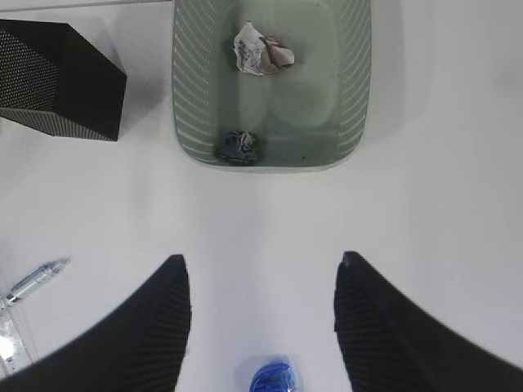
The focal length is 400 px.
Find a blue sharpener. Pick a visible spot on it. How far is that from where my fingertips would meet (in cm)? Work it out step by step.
Where the fingertips would meet: pixel (259, 264), depth ≈ 12.1 cm
Blue sharpener: pixel (271, 379), depth ≈ 35.6 cm
Forward = object depth - fingertip depth = 35.6 - 12.1 = 23.5 cm
Right of the fingertips ≈ 0.9 cm
Down from the fingertips ≈ 15.1 cm
Straight-line distance = sqrt(forward^2 + right^2 + down^2) = sqrt(23.5^2 + 0.9^2 + 15.1^2) = 27.9 cm
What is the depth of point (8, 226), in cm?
41.1
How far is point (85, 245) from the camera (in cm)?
40.1
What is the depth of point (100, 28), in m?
0.433
